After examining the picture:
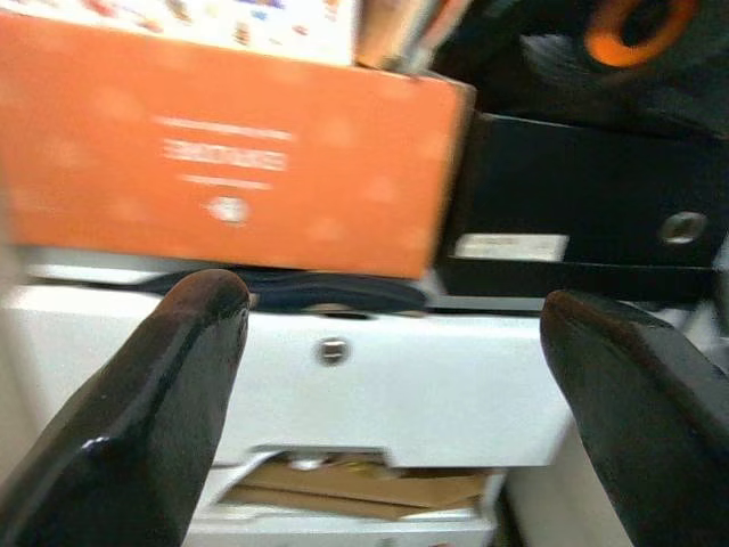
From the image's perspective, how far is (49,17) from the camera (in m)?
0.25

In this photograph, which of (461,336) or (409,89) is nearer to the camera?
(409,89)

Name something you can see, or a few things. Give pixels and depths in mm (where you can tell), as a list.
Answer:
- orange box (215, 170): 292 mm
- black box (581, 215)

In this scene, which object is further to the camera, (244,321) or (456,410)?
(456,410)

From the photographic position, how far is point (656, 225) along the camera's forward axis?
311mm

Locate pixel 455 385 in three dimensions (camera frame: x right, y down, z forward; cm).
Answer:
(6.8, 8.7, 37.0)

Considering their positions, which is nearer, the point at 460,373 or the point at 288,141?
the point at 288,141

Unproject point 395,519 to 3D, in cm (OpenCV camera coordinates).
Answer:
(2.9, 26.1, 50.0)

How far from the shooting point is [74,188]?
293 mm

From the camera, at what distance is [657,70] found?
249mm

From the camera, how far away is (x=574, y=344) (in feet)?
0.28

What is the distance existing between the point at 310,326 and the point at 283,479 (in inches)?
8.47

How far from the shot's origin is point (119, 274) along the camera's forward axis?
331 mm

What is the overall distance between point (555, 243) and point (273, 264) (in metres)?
0.19

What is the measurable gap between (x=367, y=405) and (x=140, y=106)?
0.27 metres

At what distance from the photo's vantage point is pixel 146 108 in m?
0.27

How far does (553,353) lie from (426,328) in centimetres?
24.4

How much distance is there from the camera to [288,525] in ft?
1.60
